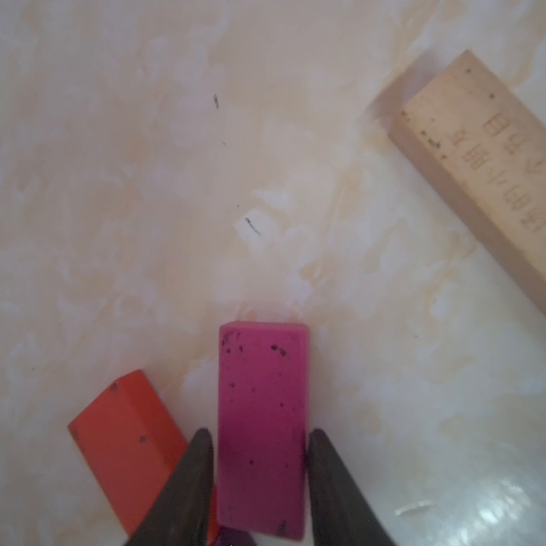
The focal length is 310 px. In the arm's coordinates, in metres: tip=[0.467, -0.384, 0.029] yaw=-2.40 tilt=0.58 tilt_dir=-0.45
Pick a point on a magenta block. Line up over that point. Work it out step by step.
Magenta block: pixel (260, 378)
Where the gripper would land: (261, 441)
Error right in the picture ≈ 0.000 m
Error up in the picture ≈ 0.018 m
Picture right, in the arm's axes = (cos(yaw), sin(yaw)) = (cos(-2.40), sin(-2.40)) = (-0.737, -0.675)
Picture up, in the arm's axes = (-sin(yaw), cos(yaw)) = (0.675, -0.737)
Move = error right × picture right + error up × picture up = 0.000 × (-0.737, -0.675) + 0.018 × (0.675, -0.737) = (0.012, -0.013) m
New position = tip + move = (0.467, -0.384) + (0.012, -0.013) = (0.479, -0.397) m
Length of the move = √(0.012² + (-0.013)²) = 0.018 m
Lined up before the move (within 0.02 m)? 0.018 < 0.02, so yes
